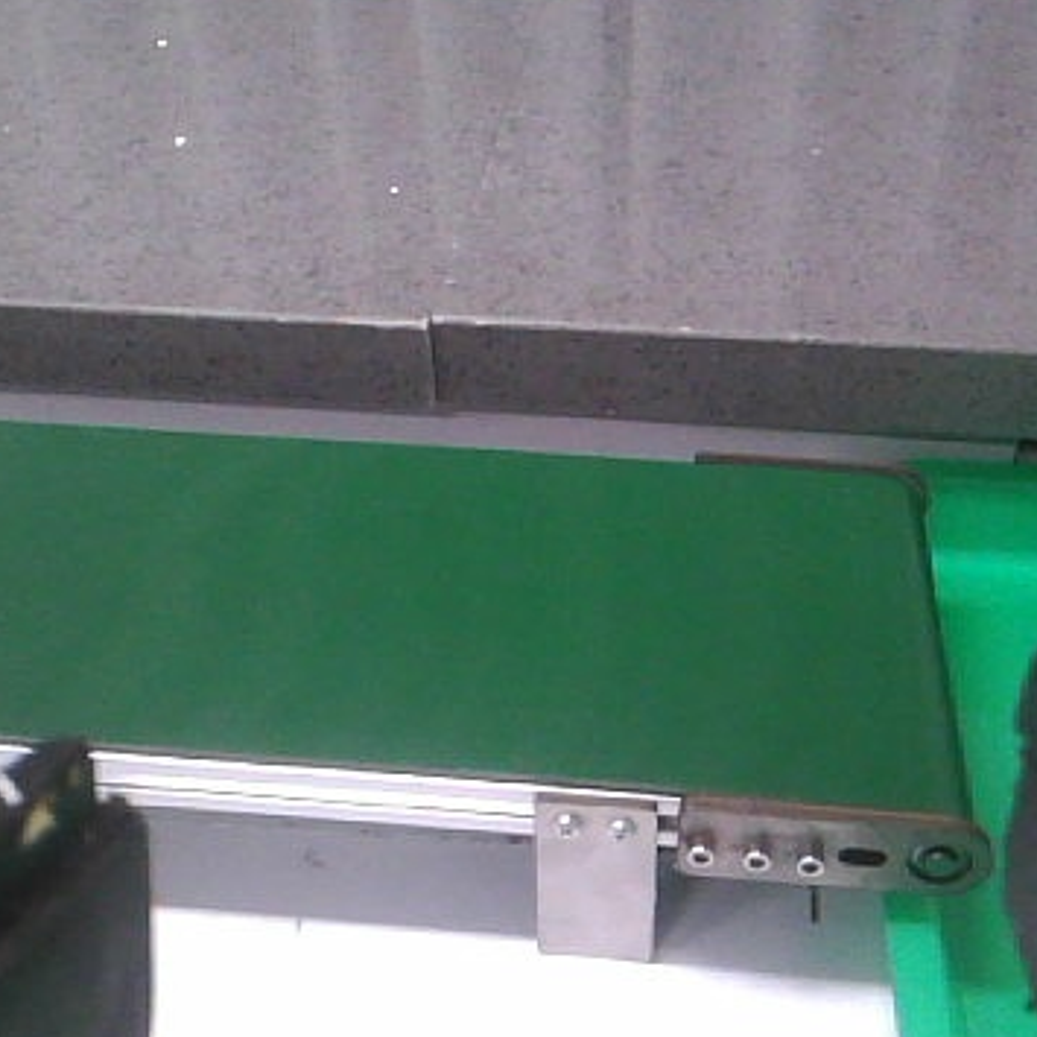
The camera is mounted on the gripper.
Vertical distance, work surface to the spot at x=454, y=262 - 0.0 cm
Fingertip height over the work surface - 18.2 cm
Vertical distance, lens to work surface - 27.5 cm
